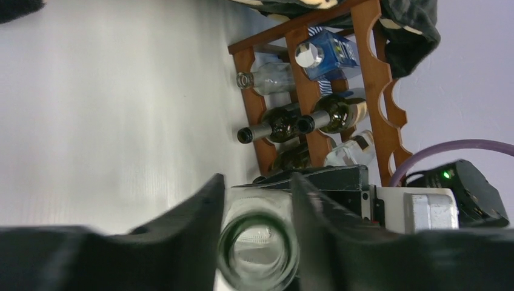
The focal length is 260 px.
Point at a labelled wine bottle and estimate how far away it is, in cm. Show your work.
Location: (277, 128)
Opposite edges: (265, 112), (273, 141)
Size in pixels = √((273 - 265)² + (141 - 112)²) = 30 px
Actual size ≈ 5.8 cm
Distance from the camera = focal length · actual size / size in pixels = 260 · 5.8 / 30 = 50.3 cm
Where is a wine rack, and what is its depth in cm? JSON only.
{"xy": [309, 96], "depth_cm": 44.5}
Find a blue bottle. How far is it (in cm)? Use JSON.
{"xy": [325, 54], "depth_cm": 38.2}
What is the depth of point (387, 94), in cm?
56.6
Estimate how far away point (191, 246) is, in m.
0.090
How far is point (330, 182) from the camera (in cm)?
22.5
